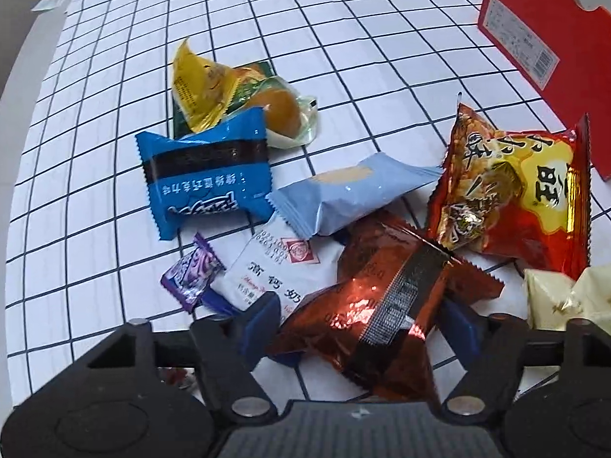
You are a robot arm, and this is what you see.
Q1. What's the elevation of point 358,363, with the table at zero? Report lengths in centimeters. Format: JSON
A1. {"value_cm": 5.2}

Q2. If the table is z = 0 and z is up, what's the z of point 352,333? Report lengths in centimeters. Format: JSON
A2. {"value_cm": 5.7}

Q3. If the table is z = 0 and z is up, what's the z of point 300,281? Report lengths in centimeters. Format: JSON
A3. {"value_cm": 1.7}

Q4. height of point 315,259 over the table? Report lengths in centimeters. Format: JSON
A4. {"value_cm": 1.8}

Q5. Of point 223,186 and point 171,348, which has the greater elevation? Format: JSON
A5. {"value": "point 171,348"}

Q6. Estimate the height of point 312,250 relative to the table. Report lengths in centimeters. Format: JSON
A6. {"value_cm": 1.9}

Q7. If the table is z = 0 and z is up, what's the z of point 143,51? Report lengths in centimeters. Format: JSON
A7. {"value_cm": 0.0}

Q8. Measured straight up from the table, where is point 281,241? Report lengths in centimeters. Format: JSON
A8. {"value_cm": 1.8}

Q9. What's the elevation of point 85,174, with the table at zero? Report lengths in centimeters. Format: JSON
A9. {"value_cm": 0.0}

